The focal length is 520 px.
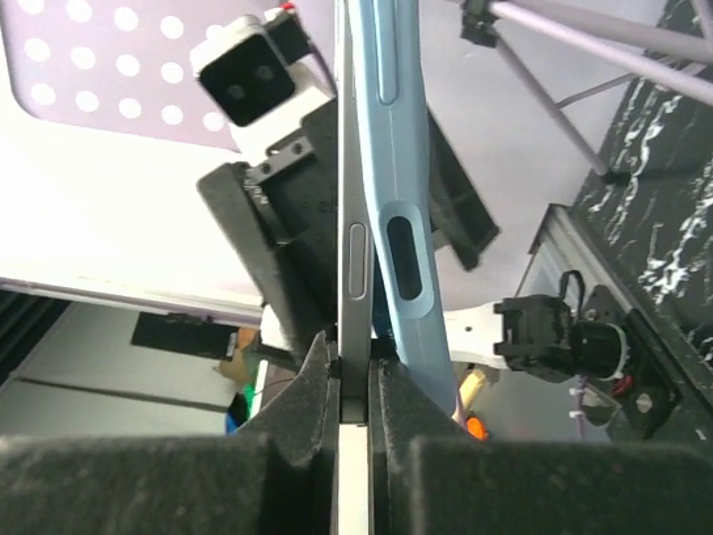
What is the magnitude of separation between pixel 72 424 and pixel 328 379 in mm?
3566

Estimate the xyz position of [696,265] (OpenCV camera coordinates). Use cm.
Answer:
(32.9, -0.2, 48.8)

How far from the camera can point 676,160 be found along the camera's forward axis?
543mm

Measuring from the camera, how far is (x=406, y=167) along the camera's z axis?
0.107m

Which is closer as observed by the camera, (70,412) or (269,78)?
(269,78)

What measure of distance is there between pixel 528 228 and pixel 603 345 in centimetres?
32.9

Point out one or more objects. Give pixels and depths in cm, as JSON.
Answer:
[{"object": "blue case", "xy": [396, 192], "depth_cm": 10.9}]

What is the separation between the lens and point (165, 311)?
2.937ft

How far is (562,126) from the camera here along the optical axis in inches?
22.71

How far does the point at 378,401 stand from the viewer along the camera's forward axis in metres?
0.094

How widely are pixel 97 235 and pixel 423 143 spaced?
87.4cm

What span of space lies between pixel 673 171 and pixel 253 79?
48.6cm

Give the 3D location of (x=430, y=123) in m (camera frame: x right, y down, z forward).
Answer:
(0.034, -0.065, 0.235)

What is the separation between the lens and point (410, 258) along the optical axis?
112 millimetres

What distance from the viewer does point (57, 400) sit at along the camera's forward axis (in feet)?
10.425

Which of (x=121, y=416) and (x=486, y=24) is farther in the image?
(x=121, y=416)

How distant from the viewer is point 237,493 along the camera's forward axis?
0.106ft

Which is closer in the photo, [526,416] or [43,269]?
[526,416]
